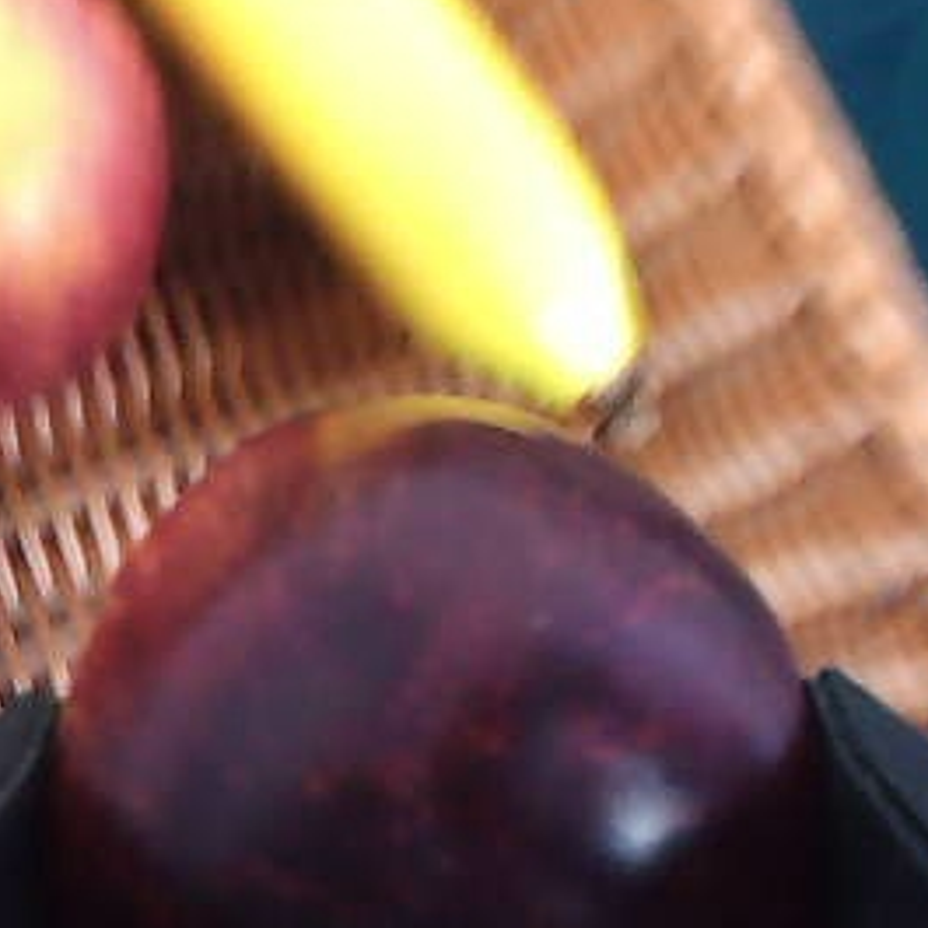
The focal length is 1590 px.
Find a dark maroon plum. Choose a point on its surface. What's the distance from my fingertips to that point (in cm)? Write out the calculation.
Where the fingertips would meet: at (452, 726), depth ≈ 12.3 cm
Dark maroon plum: at (432, 796), depth ≈ 9.3 cm
Forward = object depth - fingertip depth = 9.3 - 12.3 = -3.0 cm
Right of the fingertips ≈ -0.1 cm
Down from the fingertips ≈ -0.3 cm
Straight-line distance = √(forward² + right² + down²) = √((-3.0)² + (-0.1)² + (-0.3)²) = 3.0 cm
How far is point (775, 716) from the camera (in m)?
0.10
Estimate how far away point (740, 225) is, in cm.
22.4
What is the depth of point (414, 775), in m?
0.09
